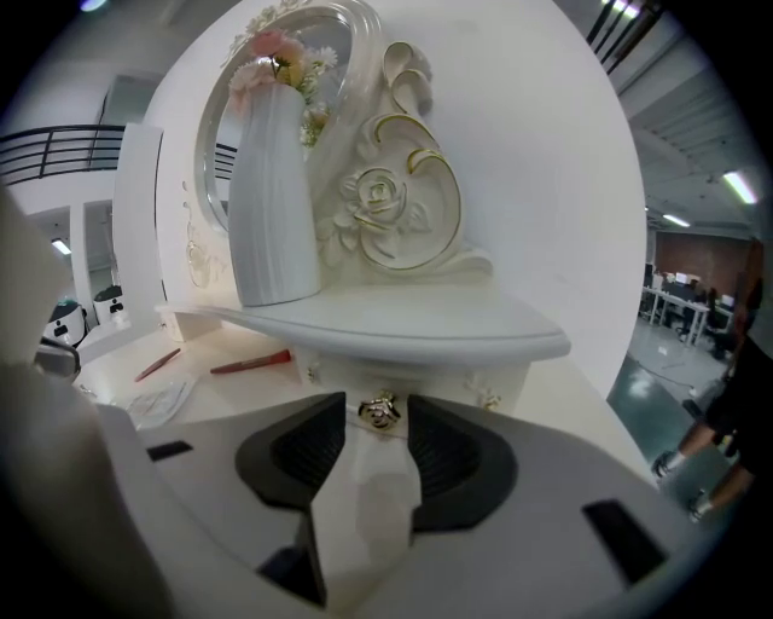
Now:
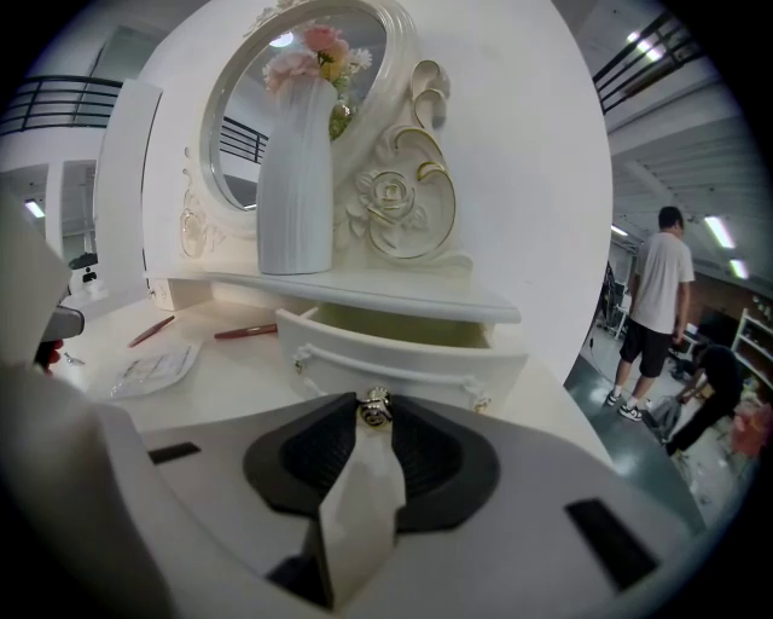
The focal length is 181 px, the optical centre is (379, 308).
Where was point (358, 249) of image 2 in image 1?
[352, 264]
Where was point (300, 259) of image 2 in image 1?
[275, 288]
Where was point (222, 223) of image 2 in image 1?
[221, 252]
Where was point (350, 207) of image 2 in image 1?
[338, 217]
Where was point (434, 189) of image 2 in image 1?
[430, 180]
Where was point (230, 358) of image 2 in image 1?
[222, 396]
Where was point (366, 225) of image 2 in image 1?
[357, 235]
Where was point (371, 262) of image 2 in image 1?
[368, 278]
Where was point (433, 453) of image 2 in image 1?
on the gripper
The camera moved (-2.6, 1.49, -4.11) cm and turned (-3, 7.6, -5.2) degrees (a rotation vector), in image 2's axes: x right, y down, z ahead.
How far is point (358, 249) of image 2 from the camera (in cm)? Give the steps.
Same point in image 1: (352, 264)
Lens distortion: small
Without the rotation = (352, 264) rotated by (3, -7.6, 5.2) degrees = (331, 249)
Shift in x = 331 − 358 = -27 px
Pixels from centre = 331 − 379 = -48 px
Depth = (focal length × move right − pixels from centre × move ahead) ÷ shift = (181 × (-2.6) − (-48) × (-4.11)) ÷ (-27) = (-470.6 − 197.28) ÷ (-27) = -667.88 ÷ (-27) = 24.7 cm
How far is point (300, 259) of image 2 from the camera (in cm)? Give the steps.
Same point in image 1: (275, 288)
Lens distortion: too large to triangulate
Depth by eye ≈ 17.7 cm
